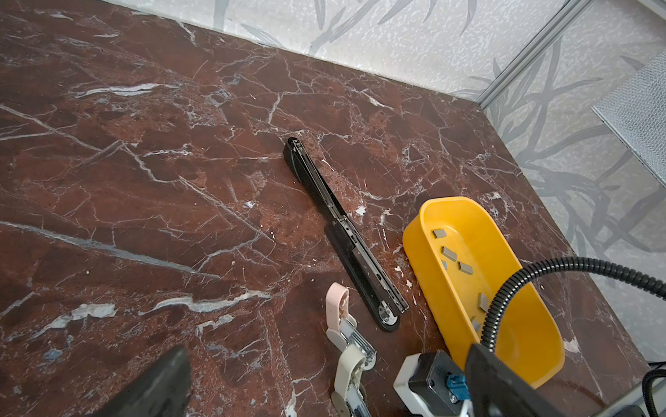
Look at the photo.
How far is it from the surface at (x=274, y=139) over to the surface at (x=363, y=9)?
Roughly 37.4cm.

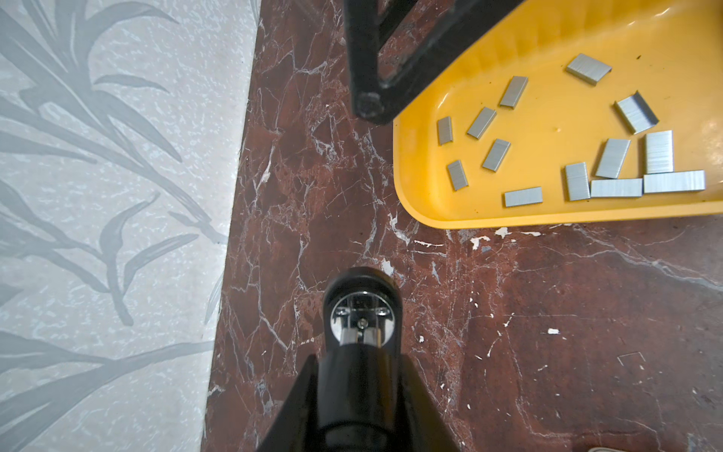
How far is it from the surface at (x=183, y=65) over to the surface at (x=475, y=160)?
Roughly 55.3cm.

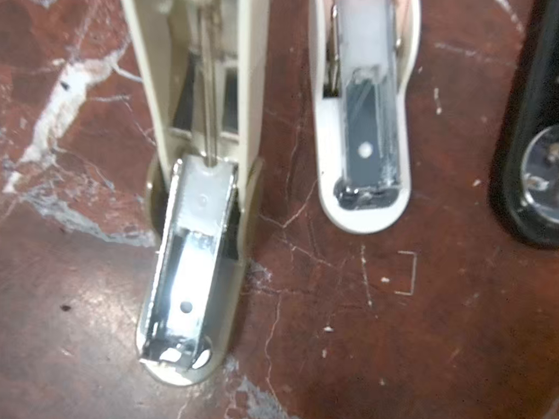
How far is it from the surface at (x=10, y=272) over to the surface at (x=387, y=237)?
Roughly 12.0cm.

